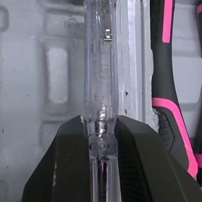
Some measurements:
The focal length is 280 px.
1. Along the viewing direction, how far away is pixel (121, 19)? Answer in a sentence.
Measured from the camera, pixel (121, 19) is 12.5 cm away.
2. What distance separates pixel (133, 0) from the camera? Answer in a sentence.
The camera sees pixel (133, 0) at a depth of 13.0 cm.
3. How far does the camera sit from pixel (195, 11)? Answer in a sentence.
By my estimate, pixel (195, 11) is 15.6 cm from the camera.
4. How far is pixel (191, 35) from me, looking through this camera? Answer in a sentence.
The distance from the camera to pixel (191, 35) is 15.3 cm.
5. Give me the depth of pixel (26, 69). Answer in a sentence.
Pixel (26, 69) sits 11.6 cm from the camera.
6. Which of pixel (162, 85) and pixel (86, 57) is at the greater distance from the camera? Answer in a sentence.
Checking pixel (162, 85) against pixel (86, 57), the farther from the camera turns out to be pixel (162, 85).
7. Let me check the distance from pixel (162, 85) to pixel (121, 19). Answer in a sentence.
In the real scene, pixel (162, 85) and pixel (121, 19) are separated by 3.7 cm, point to point.
